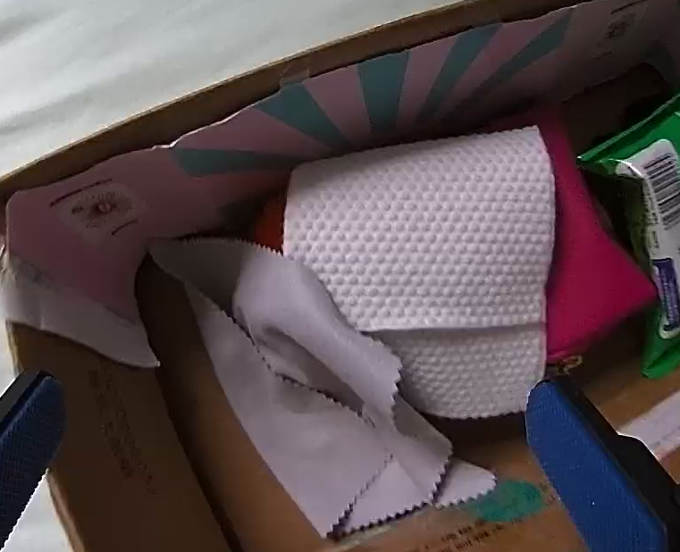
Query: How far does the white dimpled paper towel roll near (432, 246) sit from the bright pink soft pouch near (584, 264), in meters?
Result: approx. 0.061 m
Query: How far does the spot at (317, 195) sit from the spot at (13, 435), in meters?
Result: approx. 0.124 m
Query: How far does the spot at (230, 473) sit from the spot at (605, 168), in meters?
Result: approx. 0.193 m
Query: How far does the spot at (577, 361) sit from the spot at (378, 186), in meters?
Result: approx. 0.109 m
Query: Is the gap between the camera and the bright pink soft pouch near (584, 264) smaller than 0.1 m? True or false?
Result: false
